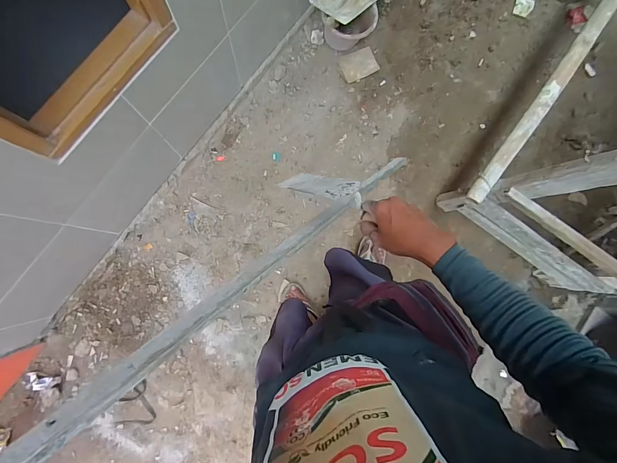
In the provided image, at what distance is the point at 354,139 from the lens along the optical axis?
1500mm

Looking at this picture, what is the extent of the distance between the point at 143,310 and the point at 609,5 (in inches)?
77.69

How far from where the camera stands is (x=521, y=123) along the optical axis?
1.150 metres

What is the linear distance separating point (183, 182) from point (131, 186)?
0.287 m

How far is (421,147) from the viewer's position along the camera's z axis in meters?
1.499

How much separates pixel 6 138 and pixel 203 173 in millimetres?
807

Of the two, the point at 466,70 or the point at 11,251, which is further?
the point at 466,70

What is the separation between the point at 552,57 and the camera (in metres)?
1.605

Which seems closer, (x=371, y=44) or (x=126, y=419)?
(x=126, y=419)

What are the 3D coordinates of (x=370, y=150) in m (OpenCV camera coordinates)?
(0.275, -0.370, 1.507)

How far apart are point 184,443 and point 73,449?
445mm

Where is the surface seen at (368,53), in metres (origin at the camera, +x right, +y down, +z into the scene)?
(0.270, -0.820, 1.506)

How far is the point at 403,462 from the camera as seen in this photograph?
0.775 feet

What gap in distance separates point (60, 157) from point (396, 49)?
1.433 meters

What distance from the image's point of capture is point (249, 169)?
1439 millimetres

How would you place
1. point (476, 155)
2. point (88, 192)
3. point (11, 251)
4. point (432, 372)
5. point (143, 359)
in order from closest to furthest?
1. point (143, 359)
2. point (432, 372)
3. point (11, 251)
4. point (88, 192)
5. point (476, 155)

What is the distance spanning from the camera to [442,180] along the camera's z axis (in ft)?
4.866

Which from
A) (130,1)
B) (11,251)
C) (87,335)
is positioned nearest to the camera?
(130,1)

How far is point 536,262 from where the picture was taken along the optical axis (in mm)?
1302

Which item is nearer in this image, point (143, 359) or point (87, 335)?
point (143, 359)

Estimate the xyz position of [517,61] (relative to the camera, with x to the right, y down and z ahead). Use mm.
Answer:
(981, -808, 1603)

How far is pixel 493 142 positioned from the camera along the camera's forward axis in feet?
4.906

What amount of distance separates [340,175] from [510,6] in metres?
1.164
